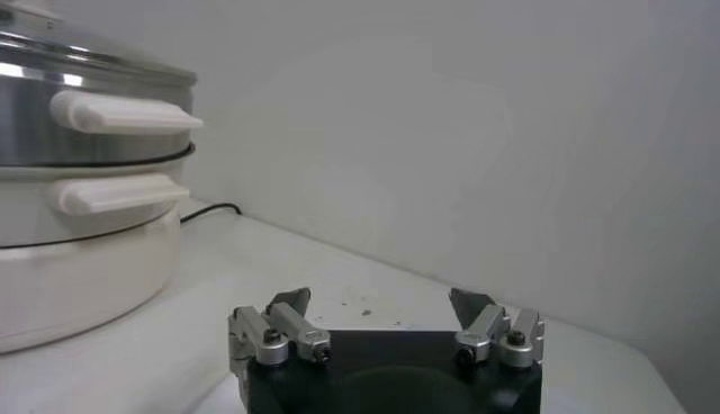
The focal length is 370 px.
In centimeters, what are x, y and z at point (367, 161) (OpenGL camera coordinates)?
(0.5, 7.1, -55.7)

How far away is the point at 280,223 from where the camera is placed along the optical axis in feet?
2.083

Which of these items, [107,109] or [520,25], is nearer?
[107,109]

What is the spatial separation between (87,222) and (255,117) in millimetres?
377

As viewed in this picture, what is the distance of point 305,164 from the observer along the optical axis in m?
0.595

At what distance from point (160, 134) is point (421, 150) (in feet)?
1.119

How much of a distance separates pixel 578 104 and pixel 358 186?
312mm

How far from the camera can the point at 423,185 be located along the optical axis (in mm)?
534

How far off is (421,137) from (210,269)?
33.0cm

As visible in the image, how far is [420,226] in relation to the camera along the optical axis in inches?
21.62

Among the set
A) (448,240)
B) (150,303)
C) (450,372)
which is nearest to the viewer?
(450,372)

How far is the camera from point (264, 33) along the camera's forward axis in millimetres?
575

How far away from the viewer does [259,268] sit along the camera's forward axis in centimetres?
48.4

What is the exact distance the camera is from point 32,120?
0.746 ft

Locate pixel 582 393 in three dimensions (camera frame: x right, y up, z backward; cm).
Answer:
(22.0, -18.6, -36.8)

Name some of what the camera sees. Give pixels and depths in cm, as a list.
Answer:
- white table [371, 281]: 51.2 cm

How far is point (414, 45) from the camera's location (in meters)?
0.500

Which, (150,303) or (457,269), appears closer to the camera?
(150,303)
